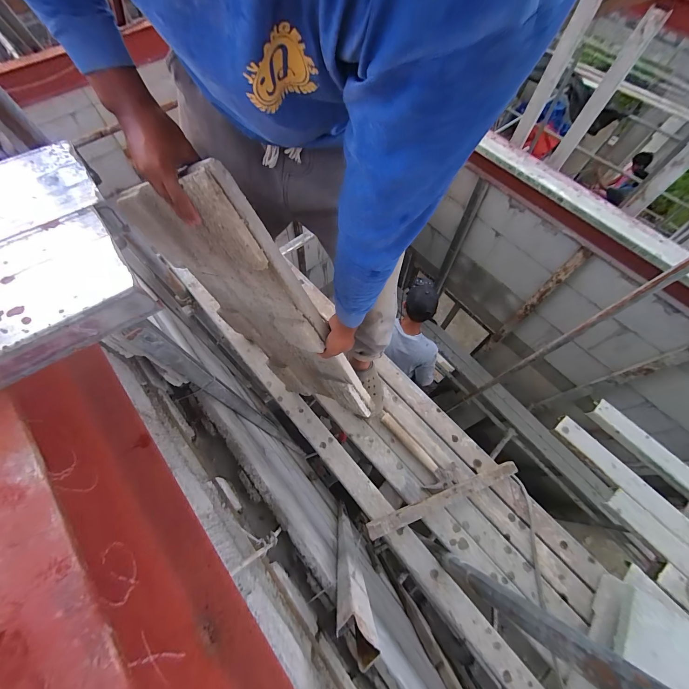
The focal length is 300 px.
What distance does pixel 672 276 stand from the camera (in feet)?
3.873

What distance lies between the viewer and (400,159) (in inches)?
9.35

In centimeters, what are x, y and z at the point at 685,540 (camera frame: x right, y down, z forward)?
(109.8, 62.9, 97.3)

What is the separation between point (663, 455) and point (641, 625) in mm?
561

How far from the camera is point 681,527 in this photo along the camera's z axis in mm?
985

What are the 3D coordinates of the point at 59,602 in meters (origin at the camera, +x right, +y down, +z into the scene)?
(-0.172, 0.156, 0.183)

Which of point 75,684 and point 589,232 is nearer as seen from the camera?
point 75,684

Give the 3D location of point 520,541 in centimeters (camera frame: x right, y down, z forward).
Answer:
(55.1, 61.8, 95.0)

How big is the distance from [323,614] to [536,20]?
3.475ft

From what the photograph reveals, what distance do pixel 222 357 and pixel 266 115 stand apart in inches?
90.60

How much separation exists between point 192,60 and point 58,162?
0.159 m

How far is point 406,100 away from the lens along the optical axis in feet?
0.620

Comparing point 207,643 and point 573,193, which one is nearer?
point 207,643

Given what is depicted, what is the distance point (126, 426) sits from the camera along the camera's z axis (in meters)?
0.412

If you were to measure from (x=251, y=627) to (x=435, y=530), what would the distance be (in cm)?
78.4

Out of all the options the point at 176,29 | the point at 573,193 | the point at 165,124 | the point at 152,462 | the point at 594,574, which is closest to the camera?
the point at 176,29

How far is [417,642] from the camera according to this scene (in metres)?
1.610

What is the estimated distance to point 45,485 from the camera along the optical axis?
210 millimetres

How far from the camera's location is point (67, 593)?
0.606ft

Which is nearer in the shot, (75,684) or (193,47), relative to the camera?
(75,684)

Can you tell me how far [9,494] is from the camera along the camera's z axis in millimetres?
207

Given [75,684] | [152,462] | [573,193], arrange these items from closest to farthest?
[75,684], [152,462], [573,193]

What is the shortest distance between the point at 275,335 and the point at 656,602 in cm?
127.2
